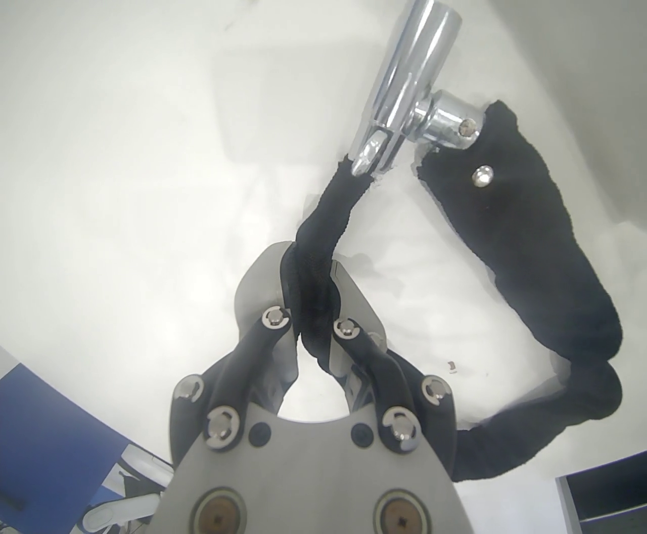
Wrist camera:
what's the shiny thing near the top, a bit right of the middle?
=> it's a chrome metal cylinder with a shorter barrel sticking out its side, which looks like the locking part of a bike lock.
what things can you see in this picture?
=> there's a robot gripper, a black fabric-covered lock with a chrome cylinder, a white surface, and a bit of blue at the lower left.
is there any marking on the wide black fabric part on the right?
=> yeah, it's mostly plain black with one shiny round silver rivet near its upper end.
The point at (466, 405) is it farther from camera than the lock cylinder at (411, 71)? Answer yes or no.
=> Yes
